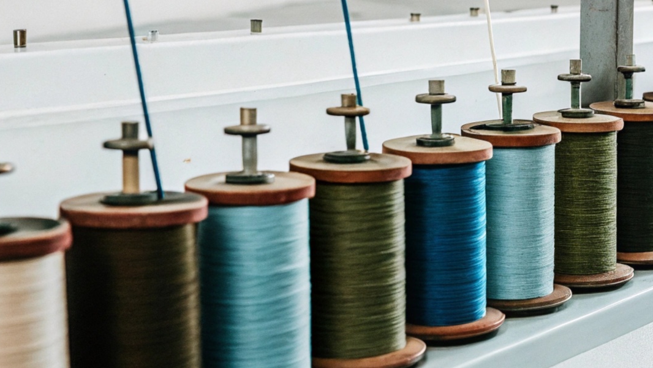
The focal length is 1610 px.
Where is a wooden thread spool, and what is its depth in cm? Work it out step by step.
Location: (440, 158)
Opposite edges: (430, 80), (449, 340)
Apparent size = √((449 - 430)² + (340 - 80)²) = 261 px
Real size ≈ 15.2 cm
Distance = focal length × real size / apparent size = 1610 × 15.2 / 261 = 93.8 cm
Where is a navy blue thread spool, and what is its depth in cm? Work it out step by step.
Location: (446, 229)
Opposite edges: (437, 80), (451, 337)
Apparent size = √((451 - 437)² + (337 - 80)²) = 257 px
Real size ≈ 15.1 cm
Distance = focal length × real size / apparent size = 1610 × 15.1 / 257 = 94.6 cm
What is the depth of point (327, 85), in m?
1.156
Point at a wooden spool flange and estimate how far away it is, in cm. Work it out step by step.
Location: (460, 329)
Opposite edges: (408, 334), (502, 320)
Apparent size = √((502 - 408)² + (334 - 320)²) = 95 px
Real size ≈ 5.7 cm
Distance = focal length × real size / apparent size = 1610 × 5.7 / 95 = 96.6 cm
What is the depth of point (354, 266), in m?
0.885
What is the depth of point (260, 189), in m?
0.828
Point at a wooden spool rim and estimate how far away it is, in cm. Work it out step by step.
Location: (135, 214)
Opposite edges: (59, 213), (207, 211)
Apparent size = √((207 - 59)² + (213 - 211)²) = 148 px
Real size ≈ 7.2 cm
Distance = focal length × real size / apparent size = 1610 × 7.2 / 148 = 78.3 cm
